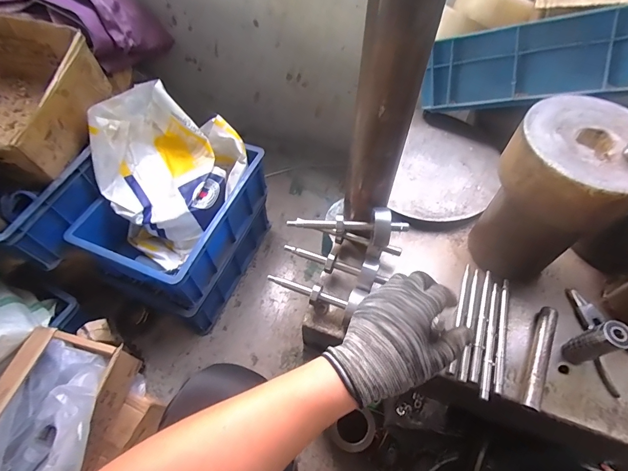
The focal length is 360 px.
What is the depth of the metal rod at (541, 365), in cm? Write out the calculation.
Endpoints: (549, 307), (528, 409)
True size ≈ 13.5 cm
Apparent size = √((549 - 528)² + (409 - 307)²) = 104 px
Distance from the camera = focal length · true size / apparent size = 360 · 13.5 / 104 = 46.7 cm
